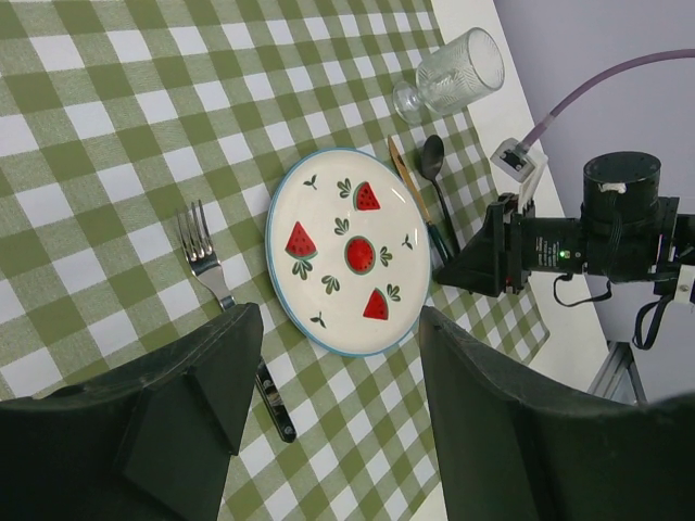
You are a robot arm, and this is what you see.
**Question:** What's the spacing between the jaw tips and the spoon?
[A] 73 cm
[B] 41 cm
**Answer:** B

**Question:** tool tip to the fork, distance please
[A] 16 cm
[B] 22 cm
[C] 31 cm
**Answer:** B

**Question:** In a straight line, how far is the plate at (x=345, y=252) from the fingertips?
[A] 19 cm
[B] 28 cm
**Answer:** B

